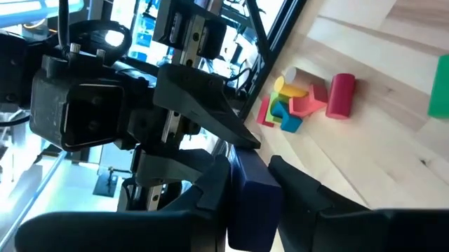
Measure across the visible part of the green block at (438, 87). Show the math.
True size ≈ 5.3 cm
Opposite edges: (438, 64), (438, 117)
Apparent size = 117 − 64 = 53 px
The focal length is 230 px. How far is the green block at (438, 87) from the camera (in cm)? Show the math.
Distance = focal length × true size / apparent size = 230 × 5.3 / 53 = 23.0 cm
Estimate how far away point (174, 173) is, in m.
0.166
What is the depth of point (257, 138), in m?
0.539
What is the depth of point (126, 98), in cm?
17.4
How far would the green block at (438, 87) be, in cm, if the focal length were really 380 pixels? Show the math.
Distance = focal length × true size / apparent size = 380 × 5.3 / 53 = 38.0 cm
